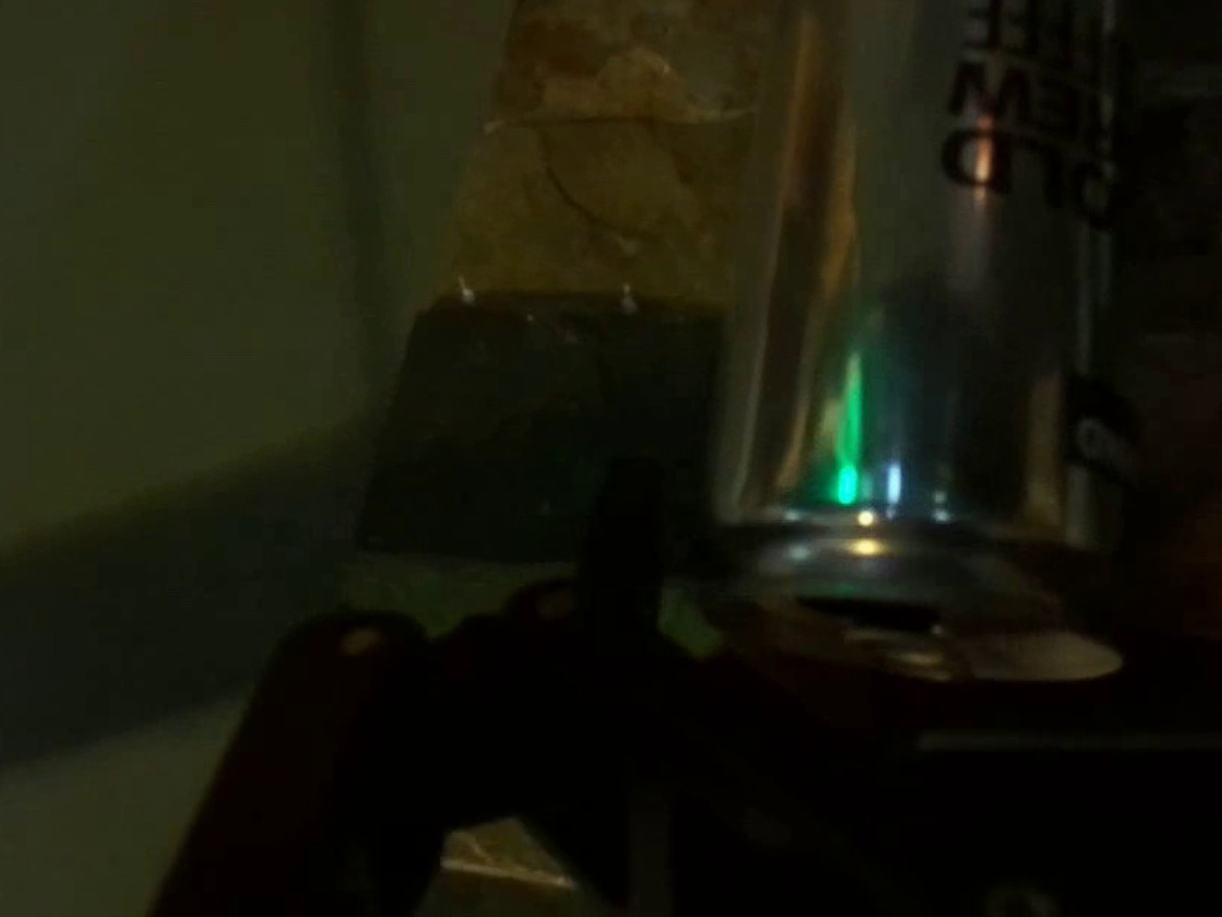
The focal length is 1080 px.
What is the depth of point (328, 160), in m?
0.256
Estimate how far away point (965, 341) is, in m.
0.126
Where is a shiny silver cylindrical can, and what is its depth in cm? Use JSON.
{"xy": [929, 424], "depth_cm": 12.3}
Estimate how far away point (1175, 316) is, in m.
0.185
